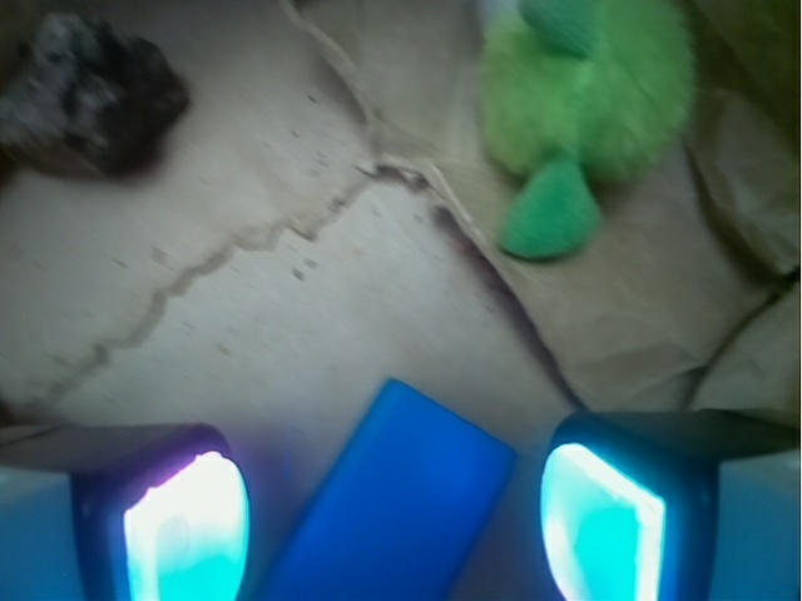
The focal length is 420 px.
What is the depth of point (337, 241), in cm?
10.0
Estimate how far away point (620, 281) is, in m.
0.089
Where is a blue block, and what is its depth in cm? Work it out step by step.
Pixel: (394, 522)
Edge pixels: (324, 484), (461, 565)
Size in pixels = √((461 - 324)² + (565 - 484)²) = 159 px
Actual size ≈ 3.0 cm
Distance from the camera = focal length × actual size / size in pixels = 420 × 3.0 / 159 = 7.9 cm
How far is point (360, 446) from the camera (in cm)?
8.1
